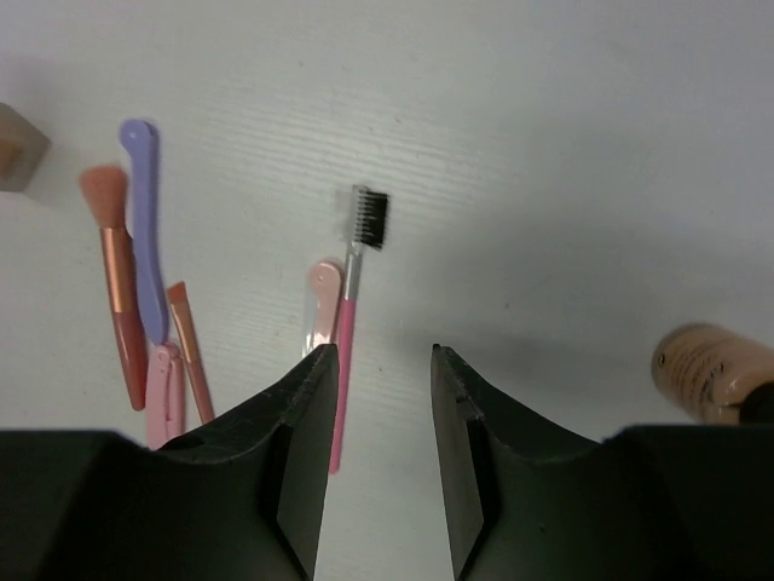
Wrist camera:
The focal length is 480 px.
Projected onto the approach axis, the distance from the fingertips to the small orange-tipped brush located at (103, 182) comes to ninety-six millimetres.
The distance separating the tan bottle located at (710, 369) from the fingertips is one hundred thirteen millimetres.
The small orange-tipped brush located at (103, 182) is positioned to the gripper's left.
